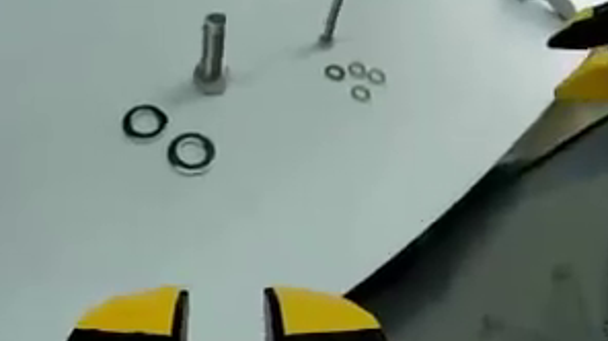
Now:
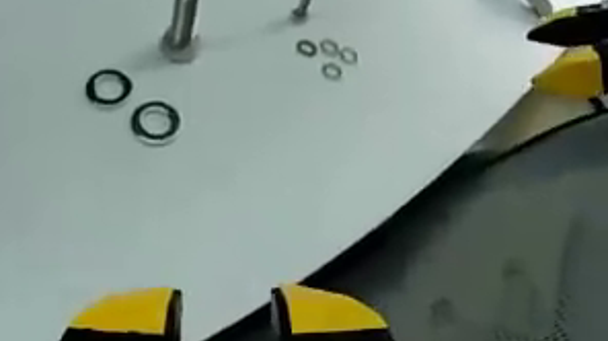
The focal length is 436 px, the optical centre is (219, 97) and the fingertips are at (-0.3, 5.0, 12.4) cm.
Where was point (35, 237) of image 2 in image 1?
[76, 265]
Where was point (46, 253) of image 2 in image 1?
[86, 281]
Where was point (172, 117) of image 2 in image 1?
[206, 147]
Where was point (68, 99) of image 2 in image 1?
[103, 134]
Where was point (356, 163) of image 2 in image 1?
[388, 180]
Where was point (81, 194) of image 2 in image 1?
[119, 224]
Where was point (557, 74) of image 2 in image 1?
[578, 82]
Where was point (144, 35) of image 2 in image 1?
[176, 70]
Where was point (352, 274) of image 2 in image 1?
[390, 290]
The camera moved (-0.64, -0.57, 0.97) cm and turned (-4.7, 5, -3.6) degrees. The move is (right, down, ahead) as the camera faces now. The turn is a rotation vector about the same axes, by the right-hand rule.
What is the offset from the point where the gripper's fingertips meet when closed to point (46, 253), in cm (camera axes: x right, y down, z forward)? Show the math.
Same point in image 1: (86, 281)
Lens distortion: too large to triangulate
Depth by eye ~ 24.0 cm
Right of the camera ~ -10.6 cm
Down from the camera ~ 9.6 cm
From the fingertips = (right, down, depth) - fingertips = (-10.6, 9.6, 24.0) - (-0.3, 5.0, 12.4) = (-10.3, 4.6, 11.6) cm
If I closed now, would that point be between the fingertips? no
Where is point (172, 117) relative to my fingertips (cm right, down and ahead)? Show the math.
Same point in image 1: (206, 147)
Lens distortion: small
Corrected for the turn = (206, 147) rotated by (4.7, -5, 3.6) degrees = (166, 109)
Disparity in y = 109 - 117 = -8 px, too small to triangulate
Depth by eye ~ 31.6 cm
Right of the camera = (x - centre x) * depth / focal length = (172 - 219) * 31.6 / 436 = -3.4 cm
Down from the camera = (y - centre y) * depth / focal length = (117 - 97) * 31.6 / 436 = 1.4 cm
From the fingertips = (right, down, depth) - fingertips = (-3.4, 1.4, 31.6) - (-0.3, 5.0, 12.4) = (-3.1, -3.6, 19.2) cm
If I closed now, would that point be between the fingertips? no
